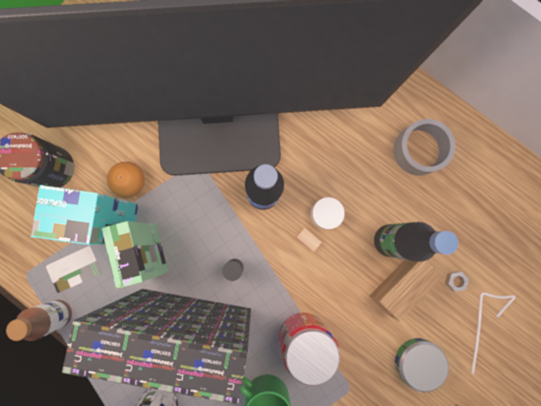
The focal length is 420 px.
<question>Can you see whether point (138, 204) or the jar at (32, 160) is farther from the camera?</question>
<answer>point (138, 204)</answer>
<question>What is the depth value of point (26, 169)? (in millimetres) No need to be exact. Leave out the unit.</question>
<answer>645</answer>
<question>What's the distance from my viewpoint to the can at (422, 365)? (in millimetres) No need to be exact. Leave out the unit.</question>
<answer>729</answer>
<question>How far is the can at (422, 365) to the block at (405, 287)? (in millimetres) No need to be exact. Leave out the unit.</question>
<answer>143</answer>
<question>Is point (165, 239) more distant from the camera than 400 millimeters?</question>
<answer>yes</answer>
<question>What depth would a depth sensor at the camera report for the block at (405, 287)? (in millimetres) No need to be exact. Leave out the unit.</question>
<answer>704</answer>
